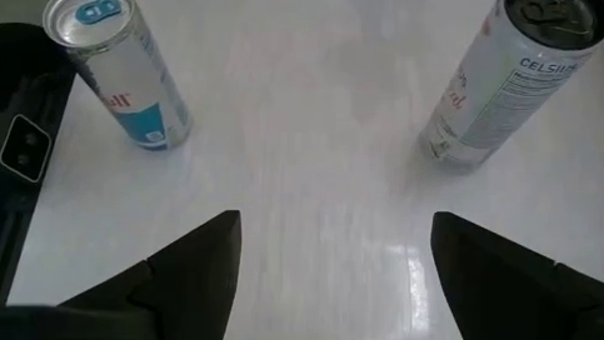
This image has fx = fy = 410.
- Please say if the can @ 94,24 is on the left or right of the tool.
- Left.
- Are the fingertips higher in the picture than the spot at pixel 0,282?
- Yes.
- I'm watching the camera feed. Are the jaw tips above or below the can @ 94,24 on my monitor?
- Below.
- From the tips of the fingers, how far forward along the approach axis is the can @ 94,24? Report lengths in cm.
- 15.0 centimeters.
